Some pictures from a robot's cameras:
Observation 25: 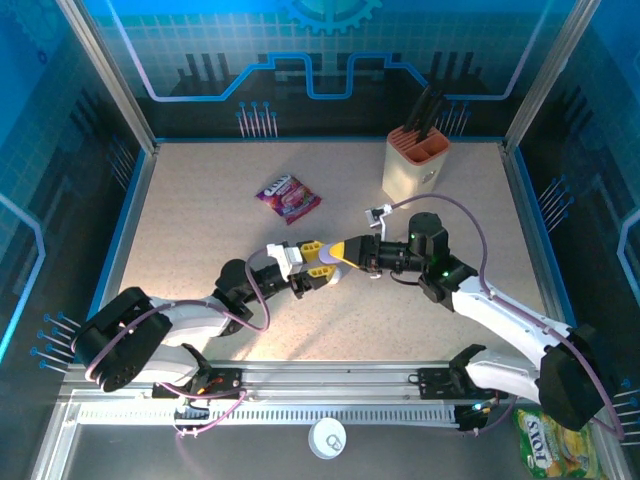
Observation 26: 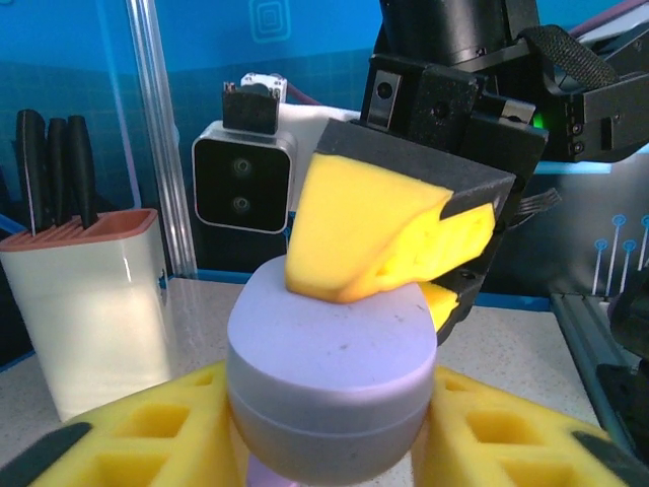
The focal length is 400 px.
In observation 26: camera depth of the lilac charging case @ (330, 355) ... 6.5 centimetres
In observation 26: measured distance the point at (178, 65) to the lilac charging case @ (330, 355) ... 83.6 centimetres
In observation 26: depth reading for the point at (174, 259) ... 86.4 centimetres
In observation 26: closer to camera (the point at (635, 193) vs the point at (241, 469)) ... the point at (241, 469)
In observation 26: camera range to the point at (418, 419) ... 6.7 centimetres
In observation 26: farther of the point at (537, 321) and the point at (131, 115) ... the point at (131, 115)
